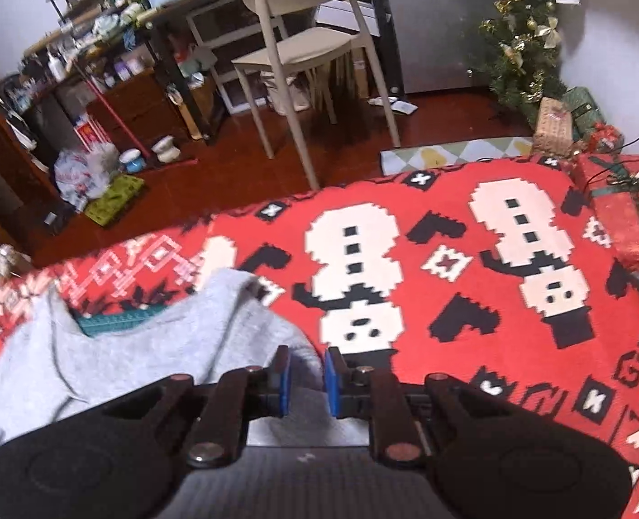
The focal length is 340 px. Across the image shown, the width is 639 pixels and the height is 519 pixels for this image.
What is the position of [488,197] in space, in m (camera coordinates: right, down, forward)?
(0.128, -0.048, 0.230)

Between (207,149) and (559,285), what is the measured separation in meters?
1.612

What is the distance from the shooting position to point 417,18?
3.430ft

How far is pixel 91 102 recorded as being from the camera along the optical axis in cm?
137.9

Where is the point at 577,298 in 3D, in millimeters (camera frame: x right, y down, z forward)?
(160, 22, 161)

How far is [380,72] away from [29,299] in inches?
41.49

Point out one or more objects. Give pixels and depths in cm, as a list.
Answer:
- sweater (136, 359): 19.9 cm
- red cloth (454, 269): 20.1 cm

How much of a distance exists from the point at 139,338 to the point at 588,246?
0.321 m

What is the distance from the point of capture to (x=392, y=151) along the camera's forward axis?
3.538ft

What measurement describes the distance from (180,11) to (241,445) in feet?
5.264

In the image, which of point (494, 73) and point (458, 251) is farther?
point (494, 73)

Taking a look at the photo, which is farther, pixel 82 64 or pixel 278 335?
pixel 82 64

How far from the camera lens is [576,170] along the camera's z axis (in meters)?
0.659

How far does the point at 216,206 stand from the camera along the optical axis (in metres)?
1.181

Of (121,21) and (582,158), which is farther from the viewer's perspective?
(121,21)

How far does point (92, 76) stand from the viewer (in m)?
1.266

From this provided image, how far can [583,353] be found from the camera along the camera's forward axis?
14.1 centimetres

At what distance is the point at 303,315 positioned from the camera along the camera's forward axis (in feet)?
0.688
